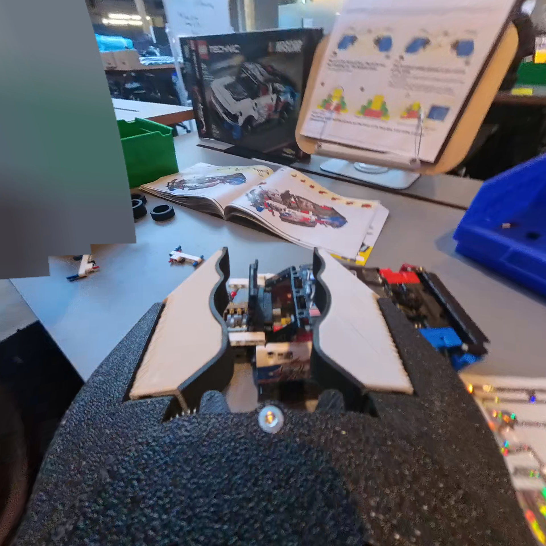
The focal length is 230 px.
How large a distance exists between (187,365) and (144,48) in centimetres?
455.2

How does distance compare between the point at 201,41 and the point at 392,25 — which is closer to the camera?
the point at 392,25

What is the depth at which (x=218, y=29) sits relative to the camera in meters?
2.735

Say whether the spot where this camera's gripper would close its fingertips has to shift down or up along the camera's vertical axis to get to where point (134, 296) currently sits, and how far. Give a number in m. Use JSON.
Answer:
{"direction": "down", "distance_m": 0.045}

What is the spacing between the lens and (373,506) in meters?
0.040

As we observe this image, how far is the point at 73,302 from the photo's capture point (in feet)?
0.981

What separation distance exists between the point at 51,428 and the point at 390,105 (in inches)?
28.82

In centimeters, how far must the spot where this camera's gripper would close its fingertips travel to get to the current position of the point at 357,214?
34.1

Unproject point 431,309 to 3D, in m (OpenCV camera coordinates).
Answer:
(0.151, 0.035, 0.217)

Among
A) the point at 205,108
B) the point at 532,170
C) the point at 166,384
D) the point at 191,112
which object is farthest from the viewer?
the point at 191,112

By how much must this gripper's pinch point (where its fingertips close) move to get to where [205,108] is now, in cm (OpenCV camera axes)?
(-22.4, -53.6, 61.3)

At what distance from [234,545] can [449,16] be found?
67.1cm

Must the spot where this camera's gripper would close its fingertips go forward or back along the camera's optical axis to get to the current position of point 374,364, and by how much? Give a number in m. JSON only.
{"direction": "back", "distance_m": 0.084}

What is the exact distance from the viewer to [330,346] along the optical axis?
7.4 cm

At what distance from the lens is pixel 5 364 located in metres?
0.339

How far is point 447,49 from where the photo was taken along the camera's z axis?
395mm

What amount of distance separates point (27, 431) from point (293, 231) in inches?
16.96

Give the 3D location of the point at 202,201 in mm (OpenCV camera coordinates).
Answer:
(-134, -136, 435)

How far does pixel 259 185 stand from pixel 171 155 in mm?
275

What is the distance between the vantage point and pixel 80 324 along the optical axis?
0.895ft

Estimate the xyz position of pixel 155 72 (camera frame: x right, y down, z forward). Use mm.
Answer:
(-1418, -2414, 2756)

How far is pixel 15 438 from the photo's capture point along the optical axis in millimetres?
253

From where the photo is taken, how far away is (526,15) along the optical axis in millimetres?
1315

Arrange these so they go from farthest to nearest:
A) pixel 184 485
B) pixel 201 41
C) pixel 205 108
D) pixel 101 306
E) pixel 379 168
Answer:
pixel 205 108 > pixel 201 41 > pixel 379 168 > pixel 101 306 > pixel 184 485

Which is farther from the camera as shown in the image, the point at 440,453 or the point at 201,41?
the point at 201,41

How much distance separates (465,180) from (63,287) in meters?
0.807
